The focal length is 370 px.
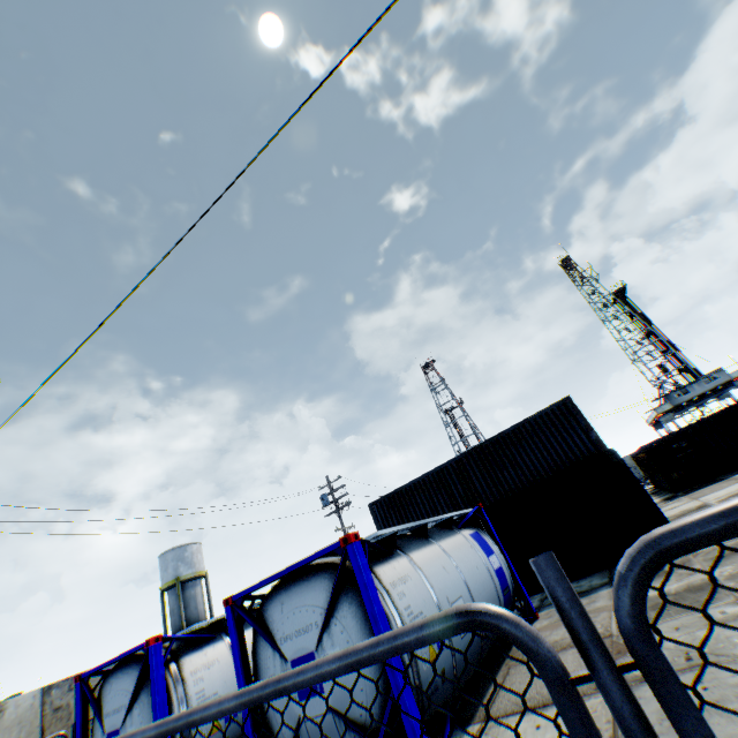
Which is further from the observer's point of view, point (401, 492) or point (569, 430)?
point (401, 492)

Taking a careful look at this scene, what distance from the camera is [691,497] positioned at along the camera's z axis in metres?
17.6

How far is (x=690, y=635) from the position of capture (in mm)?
5375

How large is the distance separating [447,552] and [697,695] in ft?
25.8

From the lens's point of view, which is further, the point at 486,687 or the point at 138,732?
the point at 486,687

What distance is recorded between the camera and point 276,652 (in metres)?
5.67

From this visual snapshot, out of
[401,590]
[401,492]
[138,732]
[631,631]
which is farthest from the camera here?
[401,492]

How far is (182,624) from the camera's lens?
3459 centimetres

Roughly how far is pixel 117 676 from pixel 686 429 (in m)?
28.3

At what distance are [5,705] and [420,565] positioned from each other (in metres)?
16.8

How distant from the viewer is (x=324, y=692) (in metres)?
5.07

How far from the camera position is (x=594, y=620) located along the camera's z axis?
25.0ft

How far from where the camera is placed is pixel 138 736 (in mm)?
1608

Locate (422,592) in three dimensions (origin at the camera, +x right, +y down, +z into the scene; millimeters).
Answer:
(896, 3730, 6168)

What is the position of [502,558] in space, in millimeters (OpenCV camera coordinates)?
(3592, 5117, 9953)

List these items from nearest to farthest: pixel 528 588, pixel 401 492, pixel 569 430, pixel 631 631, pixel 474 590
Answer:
1. pixel 631 631
2. pixel 474 590
3. pixel 528 588
4. pixel 569 430
5. pixel 401 492

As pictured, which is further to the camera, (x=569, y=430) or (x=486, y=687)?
(x=569, y=430)

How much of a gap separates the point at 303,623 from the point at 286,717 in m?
1.25

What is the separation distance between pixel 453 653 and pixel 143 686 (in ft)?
20.0

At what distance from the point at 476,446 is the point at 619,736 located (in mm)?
15140

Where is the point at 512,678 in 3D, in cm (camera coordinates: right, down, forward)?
(258, 556, 662)

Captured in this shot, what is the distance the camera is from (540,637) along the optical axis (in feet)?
3.15

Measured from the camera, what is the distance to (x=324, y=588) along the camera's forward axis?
5.61 m
